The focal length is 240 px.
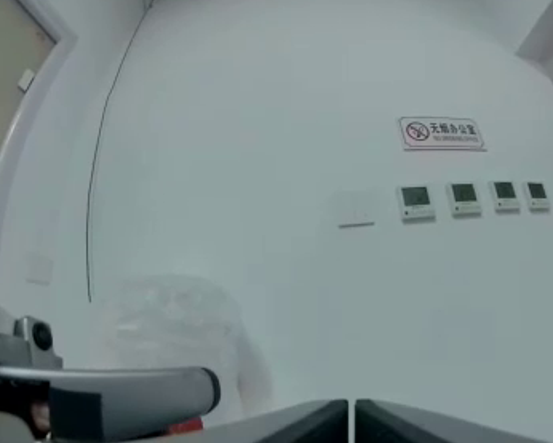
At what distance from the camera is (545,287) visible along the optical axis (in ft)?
1.180

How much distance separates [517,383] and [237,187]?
2.883ft

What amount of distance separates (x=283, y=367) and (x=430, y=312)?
14.06 inches

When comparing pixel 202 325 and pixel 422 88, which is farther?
pixel 422 88

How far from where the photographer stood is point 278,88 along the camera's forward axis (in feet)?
2.445

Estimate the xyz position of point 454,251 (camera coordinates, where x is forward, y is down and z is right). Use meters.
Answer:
(0.462, 0.054, 0.412)

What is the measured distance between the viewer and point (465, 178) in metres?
0.516

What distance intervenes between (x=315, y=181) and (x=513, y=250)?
546 mm

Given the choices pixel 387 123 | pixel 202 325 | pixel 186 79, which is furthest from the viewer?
pixel 186 79

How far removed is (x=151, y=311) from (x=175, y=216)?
0.368 meters

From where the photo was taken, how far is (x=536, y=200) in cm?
44.2

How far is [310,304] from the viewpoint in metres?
0.504

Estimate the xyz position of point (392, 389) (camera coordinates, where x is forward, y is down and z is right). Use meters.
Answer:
(0.392, 0.359, 0.235)

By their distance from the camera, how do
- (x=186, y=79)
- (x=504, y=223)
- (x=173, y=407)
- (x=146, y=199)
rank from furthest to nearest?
(x=186, y=79)
(x=146, y=199)
(x=504, y=223)
(x=173, y=407)

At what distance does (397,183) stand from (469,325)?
0.392m

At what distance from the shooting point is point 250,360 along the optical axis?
1.619 ft

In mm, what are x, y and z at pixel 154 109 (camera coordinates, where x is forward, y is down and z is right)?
(851, -397, -435)

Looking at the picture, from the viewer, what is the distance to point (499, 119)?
55.5 cm

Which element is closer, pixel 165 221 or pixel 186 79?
pixel 165 221

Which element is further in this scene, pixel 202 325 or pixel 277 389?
pixel 277 389

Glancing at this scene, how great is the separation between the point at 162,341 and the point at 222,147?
0.529 metres

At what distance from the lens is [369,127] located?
0.628 metres

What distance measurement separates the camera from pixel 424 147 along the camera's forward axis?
22.52 inches
